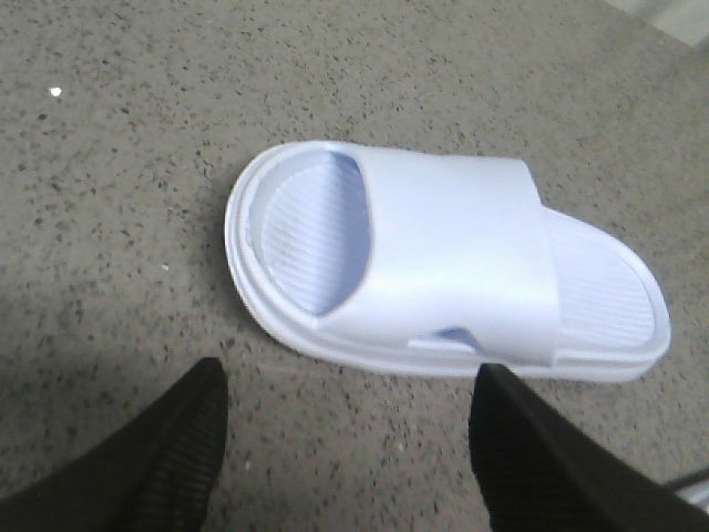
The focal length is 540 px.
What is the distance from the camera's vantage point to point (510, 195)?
22.5cm

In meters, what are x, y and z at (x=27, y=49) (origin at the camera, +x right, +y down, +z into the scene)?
(-0.126, -0.075, 0.212)

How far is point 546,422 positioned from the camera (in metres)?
0.089

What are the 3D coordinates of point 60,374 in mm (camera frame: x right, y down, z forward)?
(-92, 41, 172)

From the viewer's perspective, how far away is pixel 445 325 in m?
0.201

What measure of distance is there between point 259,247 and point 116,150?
0.242 ft

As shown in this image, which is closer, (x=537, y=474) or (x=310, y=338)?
(x=537, y=474)

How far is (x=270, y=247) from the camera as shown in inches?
7.62

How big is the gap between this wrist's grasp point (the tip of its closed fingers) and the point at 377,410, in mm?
108

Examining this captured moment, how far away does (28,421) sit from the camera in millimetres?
163

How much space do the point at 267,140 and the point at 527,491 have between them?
19.6cm

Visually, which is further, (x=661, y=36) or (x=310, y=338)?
(x=661, y=36)

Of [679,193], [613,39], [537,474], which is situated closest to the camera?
[537,474]

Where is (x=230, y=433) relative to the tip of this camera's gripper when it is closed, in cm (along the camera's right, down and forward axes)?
(-4.2, 3.2, 7.2)

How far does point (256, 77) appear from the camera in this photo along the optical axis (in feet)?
0.859

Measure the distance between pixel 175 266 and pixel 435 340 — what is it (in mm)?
103

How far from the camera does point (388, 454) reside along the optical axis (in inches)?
8.40

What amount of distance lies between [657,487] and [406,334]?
0.417ft

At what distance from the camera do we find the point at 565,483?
0.073m

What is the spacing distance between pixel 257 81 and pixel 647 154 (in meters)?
0.309

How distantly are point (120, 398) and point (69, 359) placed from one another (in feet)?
0.066

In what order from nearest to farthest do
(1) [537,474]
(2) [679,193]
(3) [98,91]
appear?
(1) [537,474]
(3) [98,91]
(2) [679,193]

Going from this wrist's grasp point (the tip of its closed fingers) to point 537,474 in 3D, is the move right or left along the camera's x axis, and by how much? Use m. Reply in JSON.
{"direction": "right", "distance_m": 0.028}

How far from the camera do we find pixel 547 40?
415 millimetres

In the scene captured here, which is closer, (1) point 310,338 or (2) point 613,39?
(1) point 310,338

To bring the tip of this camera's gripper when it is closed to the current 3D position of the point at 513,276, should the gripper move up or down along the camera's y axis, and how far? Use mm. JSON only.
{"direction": "up", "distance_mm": 21}

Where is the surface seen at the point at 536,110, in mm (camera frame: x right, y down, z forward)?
(122, -90, 368)
